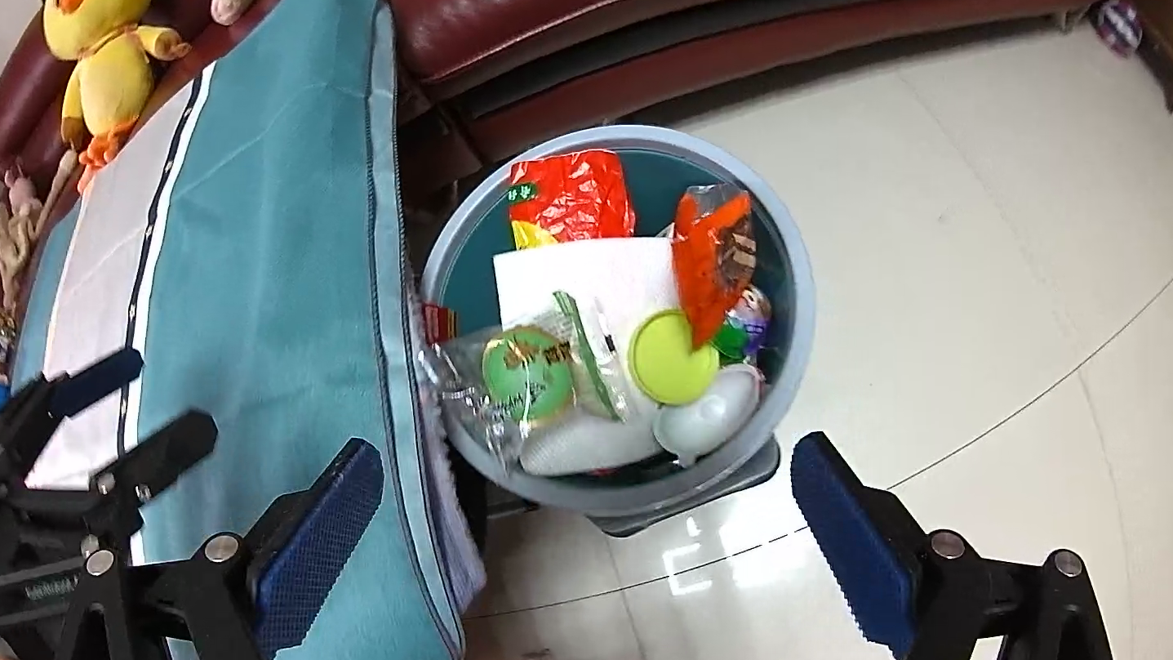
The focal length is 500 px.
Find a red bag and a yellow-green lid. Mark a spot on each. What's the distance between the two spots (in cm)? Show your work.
Red bag: at (575, 192), depth: about 30.5 cm
Yellow-green lid: at (672, 360), depth: about 29.1 cm
Gap across the image: about 11.7 cm
Depth gap = 30.5 - 29.1 = 1.4 cm
Total distance = sqrt(gap across the image^2 + depth gap^2) = sqrt(11.7^2 + 1.4^2) = 11.8 cm
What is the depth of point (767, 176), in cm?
75.8
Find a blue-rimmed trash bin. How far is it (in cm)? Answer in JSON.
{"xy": [800, 298], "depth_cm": 24.7}
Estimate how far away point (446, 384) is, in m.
0.251
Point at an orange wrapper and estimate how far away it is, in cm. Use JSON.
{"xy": [709, 258], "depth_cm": 24.3}
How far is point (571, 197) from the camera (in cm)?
30.4
